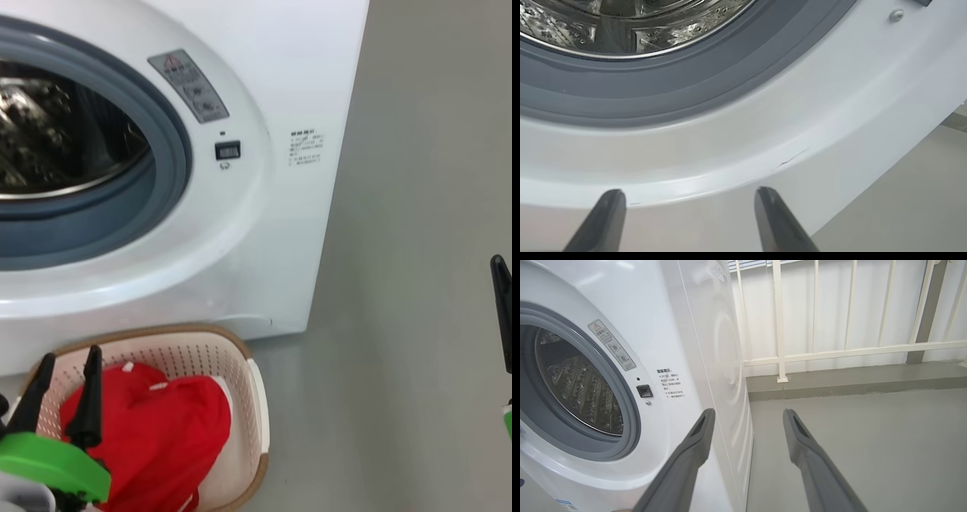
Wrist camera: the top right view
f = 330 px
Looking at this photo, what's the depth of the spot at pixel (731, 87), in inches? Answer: ~9.7 inches.
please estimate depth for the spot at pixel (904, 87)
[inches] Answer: ~10.2 inches.
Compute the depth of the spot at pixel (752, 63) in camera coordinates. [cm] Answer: ~24.0 centimetres.
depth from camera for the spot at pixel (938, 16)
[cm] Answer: ~24.3 centimetres.
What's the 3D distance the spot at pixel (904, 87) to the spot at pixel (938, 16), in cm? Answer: ~4.9 centimetres.
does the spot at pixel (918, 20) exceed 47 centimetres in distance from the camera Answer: No.
